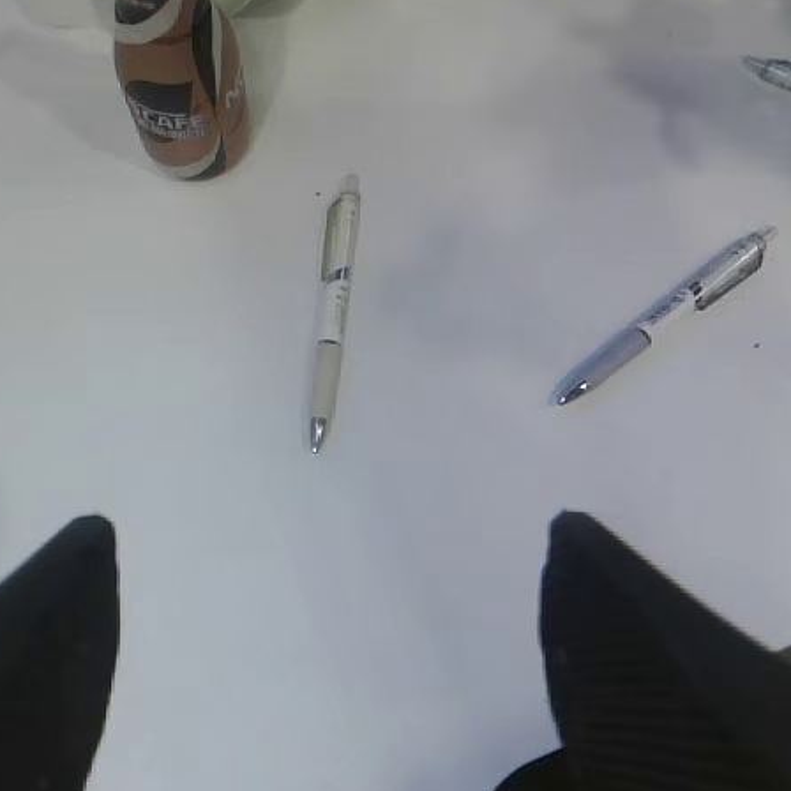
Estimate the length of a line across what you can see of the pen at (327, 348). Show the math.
Actual size ≈ 14.8 cm
Endpoints: (315, 453), (347, 177)
Size in the image = √((347 - 315)² + (453 - 177)²) = 278 px
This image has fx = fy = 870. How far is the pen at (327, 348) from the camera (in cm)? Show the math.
Depth = focal length · actual size / size in the image = 870 · 14.8 / 278 = 46.3 cm
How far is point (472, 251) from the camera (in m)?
0.45
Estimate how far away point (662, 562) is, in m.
0.40
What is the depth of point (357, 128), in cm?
46.9
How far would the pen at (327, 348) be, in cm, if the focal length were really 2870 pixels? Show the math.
Depth = focal length · actual size / size in the image = 2870 · 14.8 / 278 = 152.8 cm
